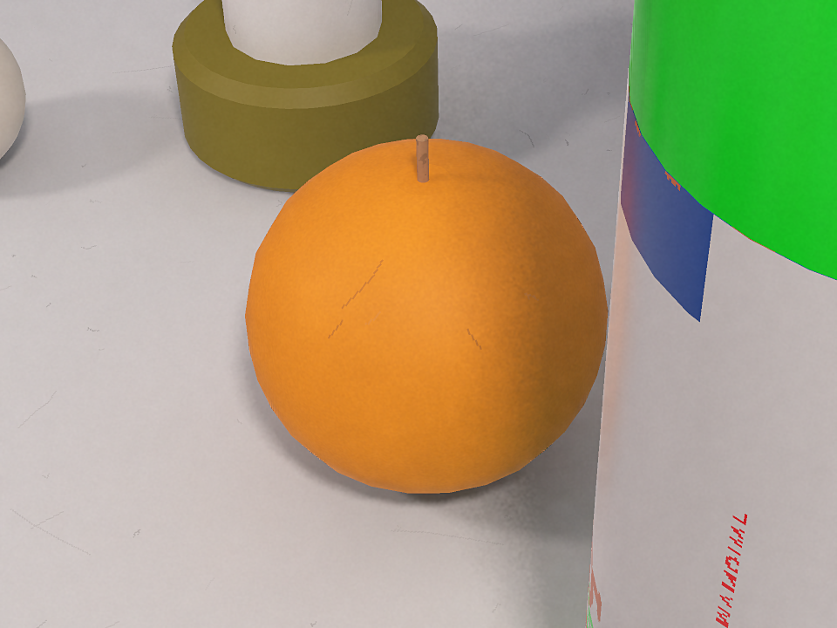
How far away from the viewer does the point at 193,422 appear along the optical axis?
1.206 ft

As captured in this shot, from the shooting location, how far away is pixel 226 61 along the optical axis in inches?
16.87

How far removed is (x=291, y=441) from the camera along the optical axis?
362mm

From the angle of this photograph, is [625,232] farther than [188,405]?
No

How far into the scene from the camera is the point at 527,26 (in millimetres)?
509

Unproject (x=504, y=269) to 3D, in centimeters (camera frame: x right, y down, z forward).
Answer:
(1.7, -0.9, 30.4)

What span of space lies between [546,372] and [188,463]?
9.6cm

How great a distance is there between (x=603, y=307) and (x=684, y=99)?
163mm

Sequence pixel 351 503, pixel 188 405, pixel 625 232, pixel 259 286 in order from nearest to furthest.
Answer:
pixel 625 232 → pixel 259 286 → pixel 351 503 → pixel 188 405

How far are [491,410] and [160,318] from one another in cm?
12.4

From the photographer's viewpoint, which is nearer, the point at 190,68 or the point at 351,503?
the point at 351,503

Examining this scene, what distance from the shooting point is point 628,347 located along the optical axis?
0.658 feet

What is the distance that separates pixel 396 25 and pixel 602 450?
243 mm

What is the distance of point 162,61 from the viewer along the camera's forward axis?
1.631ft

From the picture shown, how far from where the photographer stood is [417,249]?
11.94 inches

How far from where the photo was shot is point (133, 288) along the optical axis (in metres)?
0.408

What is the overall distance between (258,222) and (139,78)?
91 mm

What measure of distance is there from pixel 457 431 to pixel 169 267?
136 mm

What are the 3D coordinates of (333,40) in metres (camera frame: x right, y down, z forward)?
(-0.024, -0.076, 0.424)

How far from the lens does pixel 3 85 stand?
16.78 inches

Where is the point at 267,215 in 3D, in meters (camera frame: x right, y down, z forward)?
(-0.043, -0.028, 0.431)

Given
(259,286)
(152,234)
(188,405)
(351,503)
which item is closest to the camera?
(259,286)
